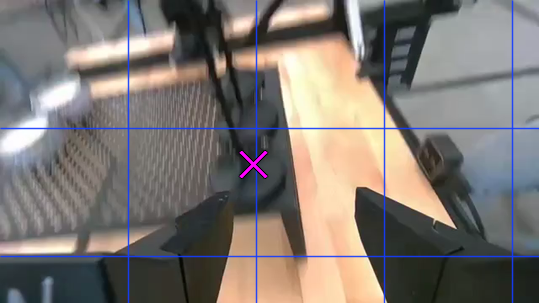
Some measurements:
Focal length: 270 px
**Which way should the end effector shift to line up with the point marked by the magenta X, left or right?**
left

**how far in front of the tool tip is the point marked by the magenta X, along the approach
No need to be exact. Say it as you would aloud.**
eleven centimetres

